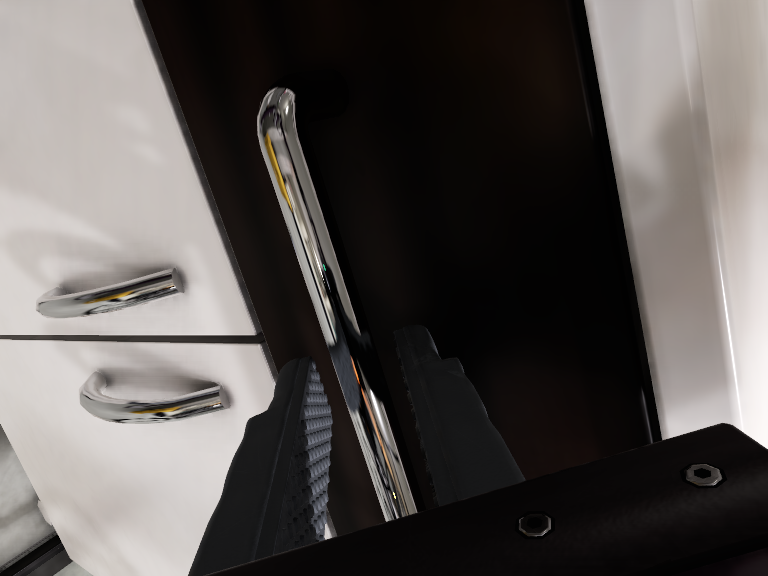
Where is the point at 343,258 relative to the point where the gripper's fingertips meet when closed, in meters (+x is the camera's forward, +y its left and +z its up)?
(-0.020, 0.005, 0.038)

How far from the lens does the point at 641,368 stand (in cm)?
14.7

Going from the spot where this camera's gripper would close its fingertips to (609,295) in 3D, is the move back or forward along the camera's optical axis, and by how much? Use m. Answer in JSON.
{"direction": "back", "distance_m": 0.040}

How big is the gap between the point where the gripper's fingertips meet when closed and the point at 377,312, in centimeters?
2.6

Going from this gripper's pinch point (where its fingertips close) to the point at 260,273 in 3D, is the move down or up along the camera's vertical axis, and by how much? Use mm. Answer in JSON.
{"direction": "up", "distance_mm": 36}

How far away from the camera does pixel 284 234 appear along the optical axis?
214 millimetres

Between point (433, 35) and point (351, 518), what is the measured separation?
0.217 metres

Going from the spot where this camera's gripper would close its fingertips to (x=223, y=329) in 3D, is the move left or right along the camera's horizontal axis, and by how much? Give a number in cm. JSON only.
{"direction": "left", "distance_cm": 7.3}

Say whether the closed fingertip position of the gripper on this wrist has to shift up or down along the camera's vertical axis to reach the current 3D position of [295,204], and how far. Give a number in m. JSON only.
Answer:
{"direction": "up", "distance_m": 0.054}

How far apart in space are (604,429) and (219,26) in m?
0.188

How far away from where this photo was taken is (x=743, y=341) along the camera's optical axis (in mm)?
130

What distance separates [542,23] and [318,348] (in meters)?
0.149

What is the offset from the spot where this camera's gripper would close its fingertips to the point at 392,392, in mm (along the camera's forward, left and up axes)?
(26, -11, -11)

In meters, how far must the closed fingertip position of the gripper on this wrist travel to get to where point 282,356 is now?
0.074

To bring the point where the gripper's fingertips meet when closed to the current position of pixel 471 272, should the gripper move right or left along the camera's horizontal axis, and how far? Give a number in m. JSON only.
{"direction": "right", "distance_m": 0.035}

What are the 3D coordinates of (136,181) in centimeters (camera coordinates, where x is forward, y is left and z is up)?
(26.7, 12.4, 5.3)

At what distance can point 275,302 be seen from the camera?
234 mm

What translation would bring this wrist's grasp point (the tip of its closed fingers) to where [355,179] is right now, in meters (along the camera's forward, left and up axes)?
(-0.002, 0.002, 0.066)

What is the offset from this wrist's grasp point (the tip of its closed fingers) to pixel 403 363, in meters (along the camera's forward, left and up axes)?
(-0.033, -0.013, 0.008)

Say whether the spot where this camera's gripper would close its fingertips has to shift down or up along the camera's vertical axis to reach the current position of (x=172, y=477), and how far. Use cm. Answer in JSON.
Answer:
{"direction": "down", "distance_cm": 10.8}
